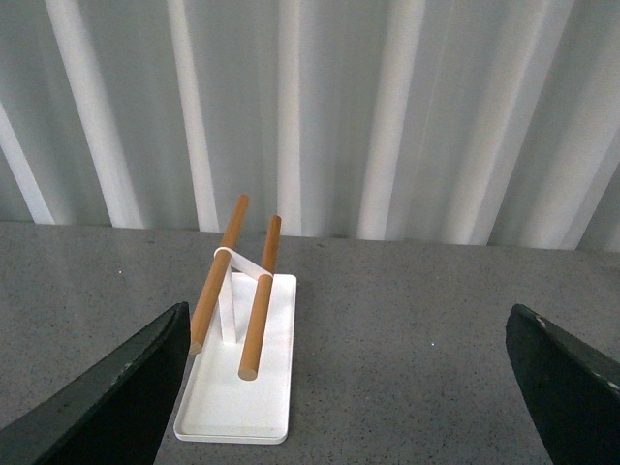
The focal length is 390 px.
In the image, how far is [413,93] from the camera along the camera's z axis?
0.544 m

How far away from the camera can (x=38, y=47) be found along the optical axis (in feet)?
1.786

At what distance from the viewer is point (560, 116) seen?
588mm

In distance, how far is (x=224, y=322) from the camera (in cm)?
44.0

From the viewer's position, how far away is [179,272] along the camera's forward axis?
0.575 m

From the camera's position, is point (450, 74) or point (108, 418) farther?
point (450, 74)

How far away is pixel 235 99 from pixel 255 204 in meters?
0.191

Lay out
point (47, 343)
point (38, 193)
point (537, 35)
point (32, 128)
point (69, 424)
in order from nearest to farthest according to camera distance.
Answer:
point (69, 424)
point (47, 343)
point (537, 35)
point (32, 128)
point (38, 193)

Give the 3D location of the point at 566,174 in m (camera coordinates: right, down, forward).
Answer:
(0.414, -0.103, 0.619)

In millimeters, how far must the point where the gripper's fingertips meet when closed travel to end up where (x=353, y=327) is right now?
407

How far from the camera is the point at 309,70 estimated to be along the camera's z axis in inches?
20.50

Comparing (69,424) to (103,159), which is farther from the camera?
(103,159)

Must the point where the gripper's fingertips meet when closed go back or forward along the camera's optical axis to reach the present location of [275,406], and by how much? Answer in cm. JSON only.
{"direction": "forward", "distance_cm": 29.3}

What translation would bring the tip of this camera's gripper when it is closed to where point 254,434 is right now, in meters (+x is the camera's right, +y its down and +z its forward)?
(-0.062, 0.166, 0.266)

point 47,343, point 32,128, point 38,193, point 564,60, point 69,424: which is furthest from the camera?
point 38,193

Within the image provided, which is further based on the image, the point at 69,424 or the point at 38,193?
the point at 38,193

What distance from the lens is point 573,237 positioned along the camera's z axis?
682 millimetres

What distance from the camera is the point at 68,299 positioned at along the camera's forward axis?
20.34 inches

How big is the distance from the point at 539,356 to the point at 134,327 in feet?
1.583

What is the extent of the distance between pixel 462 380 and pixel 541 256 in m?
0.357

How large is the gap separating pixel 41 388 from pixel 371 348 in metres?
0.362

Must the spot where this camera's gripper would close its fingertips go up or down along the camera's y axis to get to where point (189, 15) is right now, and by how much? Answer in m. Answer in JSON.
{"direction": "up", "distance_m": 0.298}

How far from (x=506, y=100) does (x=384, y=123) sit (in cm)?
17.5

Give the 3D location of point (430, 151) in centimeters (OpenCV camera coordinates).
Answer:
(19.4, -14.0, 62.0)

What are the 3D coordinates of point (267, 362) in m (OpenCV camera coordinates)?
(-0.048, 0.142, 0.441)

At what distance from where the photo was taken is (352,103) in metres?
0.583

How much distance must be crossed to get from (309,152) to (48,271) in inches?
16.79
